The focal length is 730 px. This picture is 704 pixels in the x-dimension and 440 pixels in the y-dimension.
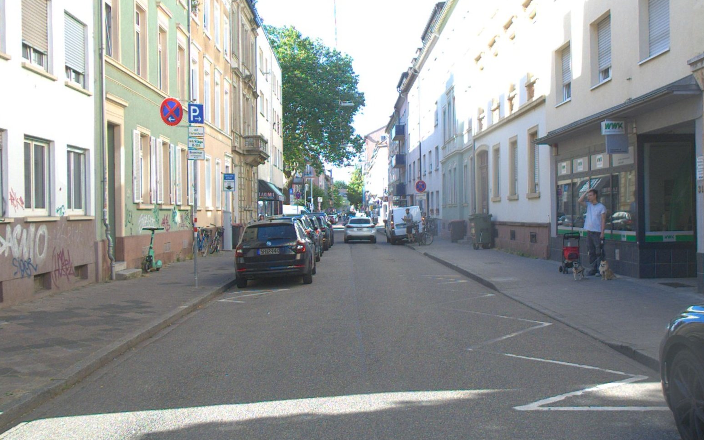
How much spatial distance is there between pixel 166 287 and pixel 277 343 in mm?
7662

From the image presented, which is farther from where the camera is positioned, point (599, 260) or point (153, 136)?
point (153, 136)

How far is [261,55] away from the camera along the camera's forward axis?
50673 mm

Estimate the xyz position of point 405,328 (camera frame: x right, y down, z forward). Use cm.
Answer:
(73, 142, 1007)

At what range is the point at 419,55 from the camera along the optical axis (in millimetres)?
58347

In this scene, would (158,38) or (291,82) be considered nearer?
(158,38)

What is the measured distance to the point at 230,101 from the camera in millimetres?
36016

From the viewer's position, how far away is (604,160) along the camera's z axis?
16920 mm

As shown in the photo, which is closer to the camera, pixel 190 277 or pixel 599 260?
pixel 599 260

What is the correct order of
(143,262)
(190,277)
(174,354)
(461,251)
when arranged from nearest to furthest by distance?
(174,354), (190,277), (143,262), (461,251)

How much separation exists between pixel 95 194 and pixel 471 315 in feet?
31.5

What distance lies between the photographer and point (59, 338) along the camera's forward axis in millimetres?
9694

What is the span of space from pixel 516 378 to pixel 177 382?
3306 millimetres

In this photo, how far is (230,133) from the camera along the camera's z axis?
1414 inches

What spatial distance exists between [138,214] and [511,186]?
1332 centimetres

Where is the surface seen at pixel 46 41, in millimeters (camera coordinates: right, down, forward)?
(-5958, -3322, 14401)

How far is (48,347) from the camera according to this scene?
29.4ft

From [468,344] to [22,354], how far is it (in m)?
5.20

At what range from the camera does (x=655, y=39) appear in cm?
1403

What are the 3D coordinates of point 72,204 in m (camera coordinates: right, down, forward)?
(-5.93, -0.31, 15.73)

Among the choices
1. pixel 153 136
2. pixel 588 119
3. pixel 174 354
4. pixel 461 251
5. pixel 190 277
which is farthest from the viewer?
pixel 461 251

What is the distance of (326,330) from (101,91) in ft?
32.5

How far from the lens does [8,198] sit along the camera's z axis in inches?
495
